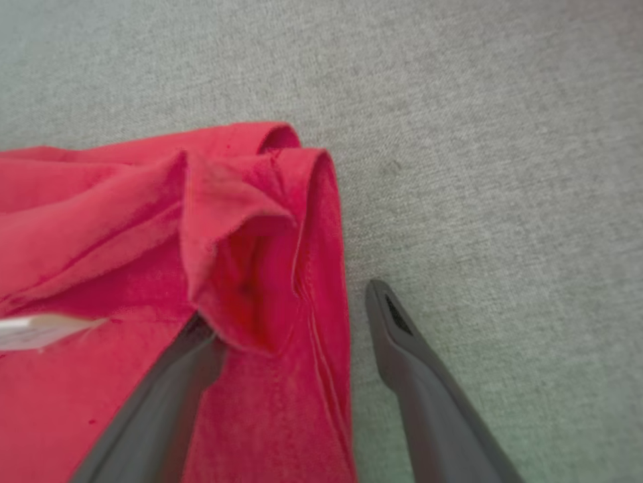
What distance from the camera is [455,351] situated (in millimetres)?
89

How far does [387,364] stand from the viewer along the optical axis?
0.082m

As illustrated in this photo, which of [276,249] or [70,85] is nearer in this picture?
[276,249]

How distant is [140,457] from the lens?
5.5 centimetres

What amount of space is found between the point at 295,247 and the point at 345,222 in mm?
18

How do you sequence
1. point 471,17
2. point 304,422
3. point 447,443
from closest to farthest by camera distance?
1. point 447,443
2. point 304,422
3. point 471,17

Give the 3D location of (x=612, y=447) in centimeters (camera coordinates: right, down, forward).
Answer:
(7.1, 5.1, 8.1)

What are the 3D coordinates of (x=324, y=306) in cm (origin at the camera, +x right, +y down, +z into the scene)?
(0.1, 1.8, 9.1)

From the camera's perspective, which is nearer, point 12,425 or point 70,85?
point 12,425

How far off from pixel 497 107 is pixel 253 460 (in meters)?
0.122

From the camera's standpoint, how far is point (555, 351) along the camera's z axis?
0.283 feet

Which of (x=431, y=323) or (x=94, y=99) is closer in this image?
(x=431, y=323)

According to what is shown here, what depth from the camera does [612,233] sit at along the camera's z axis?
9.0cm

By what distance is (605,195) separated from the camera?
0.092 metres

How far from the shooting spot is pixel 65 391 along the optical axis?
9.5 centimetres

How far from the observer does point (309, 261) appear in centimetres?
9.3

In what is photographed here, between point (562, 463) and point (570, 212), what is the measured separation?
6.4 centimetres

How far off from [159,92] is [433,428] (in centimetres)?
13.9

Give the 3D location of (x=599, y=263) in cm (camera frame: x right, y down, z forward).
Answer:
(7.3, 0.6, 8.8)

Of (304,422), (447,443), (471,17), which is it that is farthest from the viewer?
(471,17)

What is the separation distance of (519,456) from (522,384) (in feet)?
0.057

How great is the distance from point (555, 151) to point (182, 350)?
114 millimetres

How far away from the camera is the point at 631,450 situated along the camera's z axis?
0.080 metres
